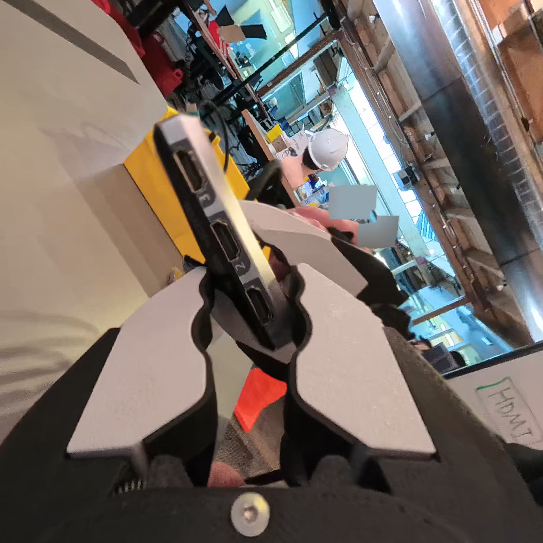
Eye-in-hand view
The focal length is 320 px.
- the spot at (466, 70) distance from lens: 135.8 inches
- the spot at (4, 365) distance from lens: 7.3 inches
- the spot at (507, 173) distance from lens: 142.9 inches
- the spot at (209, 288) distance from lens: 4.8 inches
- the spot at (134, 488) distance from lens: 2.4 inches
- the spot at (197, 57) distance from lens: 153.7 inches
